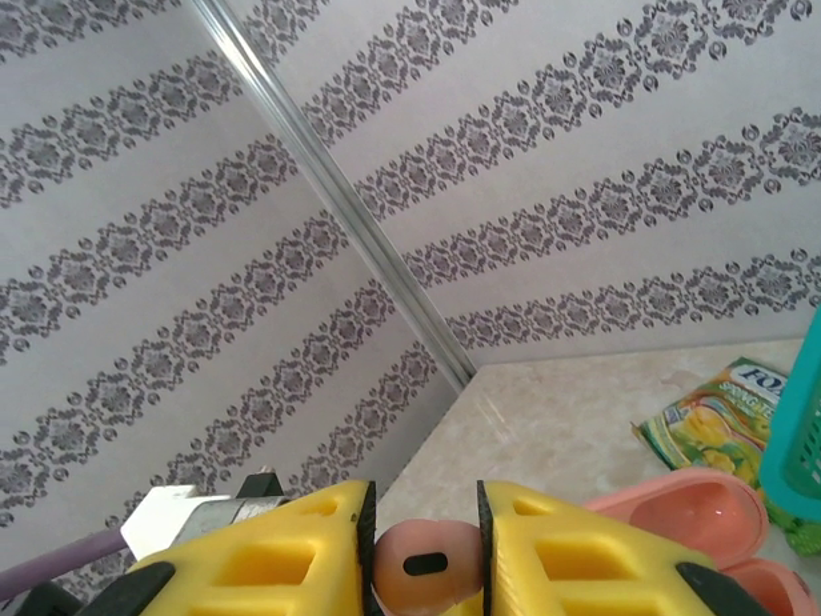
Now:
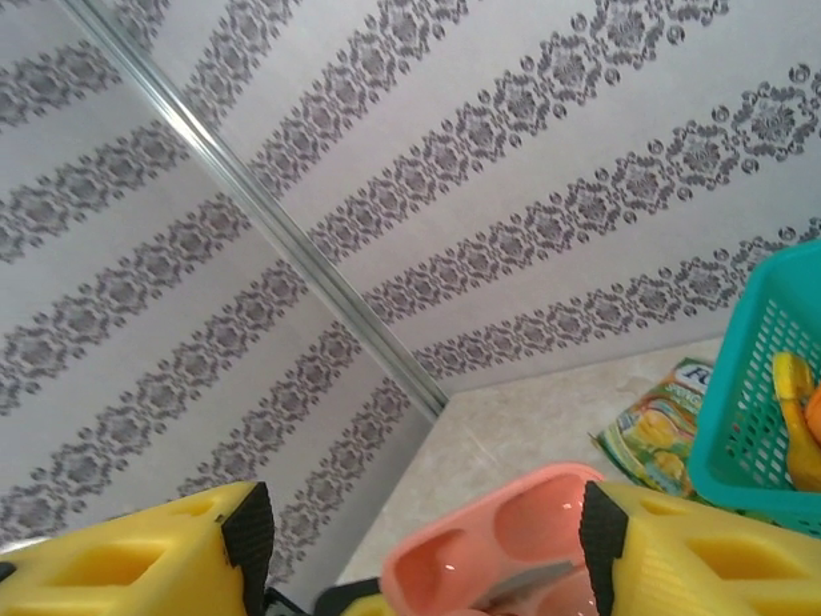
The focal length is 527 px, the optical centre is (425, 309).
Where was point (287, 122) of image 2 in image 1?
[350, 66]
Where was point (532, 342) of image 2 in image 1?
[574, 322]
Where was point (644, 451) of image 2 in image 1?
[692, 447]
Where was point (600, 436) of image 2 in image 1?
[643, 426]
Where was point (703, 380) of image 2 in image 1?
[761, 383]
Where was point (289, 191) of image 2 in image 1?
[342, 139]
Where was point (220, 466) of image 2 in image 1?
[248, 410]
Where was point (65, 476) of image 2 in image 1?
[99, 404]
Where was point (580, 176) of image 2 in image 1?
[658, 156]
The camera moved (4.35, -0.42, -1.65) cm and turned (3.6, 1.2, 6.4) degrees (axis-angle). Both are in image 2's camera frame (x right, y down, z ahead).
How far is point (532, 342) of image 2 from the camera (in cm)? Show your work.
Match in image 1: (574, 322)
Lens distortion: small
Corrected for the turn = (574, 322) rotated by (-3.6, -1.2, -6.4) degrees = (565, 339)
Shift in x = 565 − 532 = 33 px
Pixels from centre = 565 − 425 = 140 px
Depth = (focal length × move right − pixels from centre × move ahead) ÷ shift = (527 × 4.35 − 140 × (-1.65)) ÷ 33 = (2292.45 − (-231)) ÷ 33 = 2523.45 ÷ 33 = 76.5 cm
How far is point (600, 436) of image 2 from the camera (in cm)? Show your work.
Match in image 1: (643, 426)
Lens distortion: small
Corrected for the turn = (643, 426) rotated by (-3.6, -1.2, -6.4) degrees = (647, 435)
Shift in x = 647 − 600 = 47 px
Pixels from centre = 647 − 425 = 222 px
Depth = (focal length × move right − pixels from centre × move ahead) ÷ shift = (527 × 4.35 − 222 × (-1.65)) ÷ 47 = (2292.45 − (-366.3)) ÷ 47 = 2658.75 ÷ 47 = 56.6 cm
